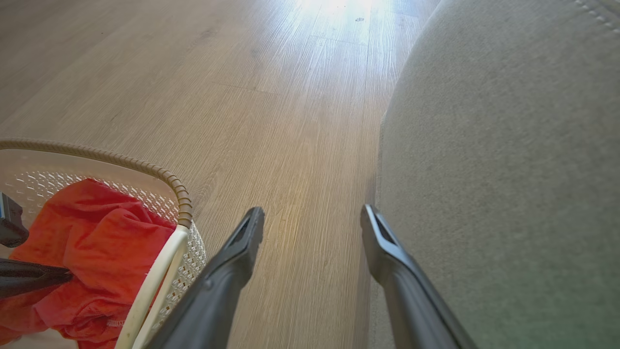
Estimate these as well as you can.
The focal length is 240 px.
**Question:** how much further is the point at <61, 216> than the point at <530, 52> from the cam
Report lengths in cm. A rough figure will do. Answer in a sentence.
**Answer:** The distance from the camera to the point at <61, 216> exceeds that to the point at <530, 52> by 18 centimetres.

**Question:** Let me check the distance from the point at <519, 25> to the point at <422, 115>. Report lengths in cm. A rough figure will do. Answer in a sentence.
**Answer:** The vector from the point at <519, 25> to the point at <422, 115> has a length of 9 centimetres.

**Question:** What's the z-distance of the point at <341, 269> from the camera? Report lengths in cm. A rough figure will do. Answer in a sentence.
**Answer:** The point at <341, 269> sits 35 centimetres from the camera.

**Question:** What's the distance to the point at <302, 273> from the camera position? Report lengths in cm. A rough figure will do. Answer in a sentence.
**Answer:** Relative to the camera, the point at <302, 273> sits at a depth of 34 centimetres.

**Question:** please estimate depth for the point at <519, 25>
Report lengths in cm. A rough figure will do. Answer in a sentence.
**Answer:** The depth of the point at <519, 25> is 11 centimetres.

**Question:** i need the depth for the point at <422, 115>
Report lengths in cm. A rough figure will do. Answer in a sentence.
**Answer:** In this image, the depth of the point at <422, 115> is roughly 19 centimetres.

